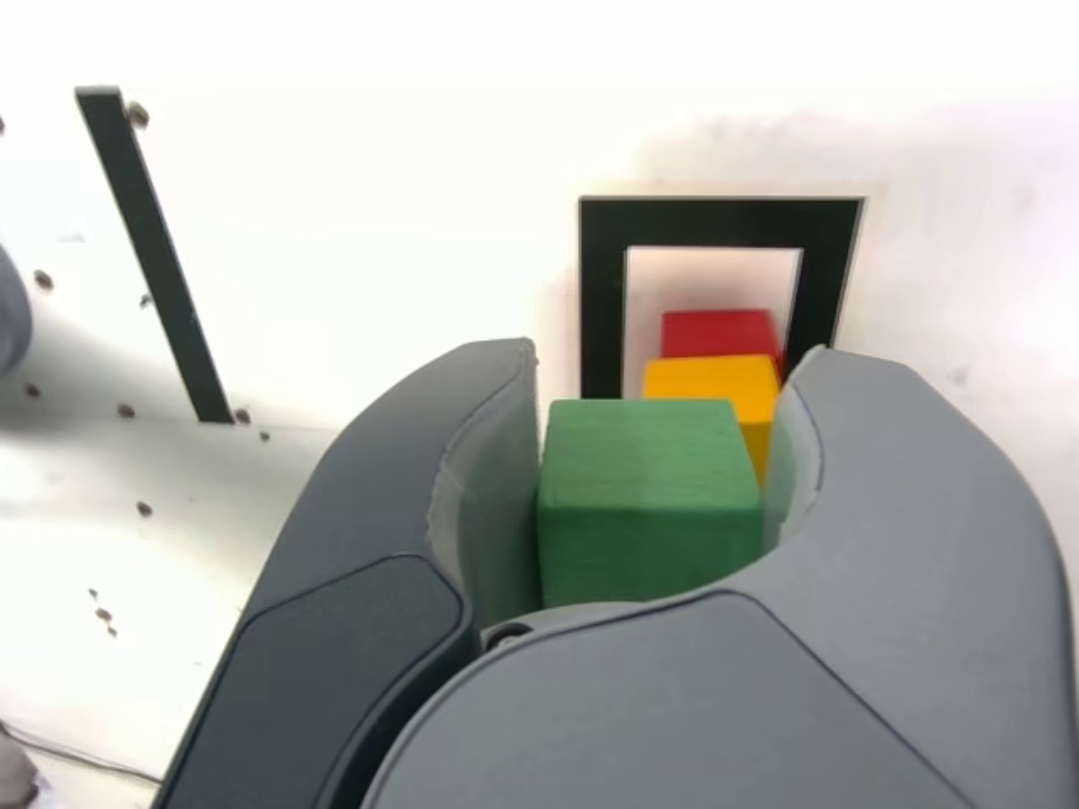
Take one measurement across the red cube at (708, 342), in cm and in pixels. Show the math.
Real span ≈ 3.9 cm
Edge pixels: (661, 342), (778, 342)
Span in the image = 778 − 661 = 117 px
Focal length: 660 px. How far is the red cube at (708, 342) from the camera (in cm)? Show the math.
Depth = focal length × real span / span in the image = 660 × 3.9 / 117 = 22.0 cm
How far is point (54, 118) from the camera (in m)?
0.254
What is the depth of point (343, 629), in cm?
6.9
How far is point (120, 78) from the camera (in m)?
0.241
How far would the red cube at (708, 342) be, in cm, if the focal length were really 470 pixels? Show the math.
Depth = focal length × real span / span in the image = 470 × 3.9 / 117 = 15.7 cm
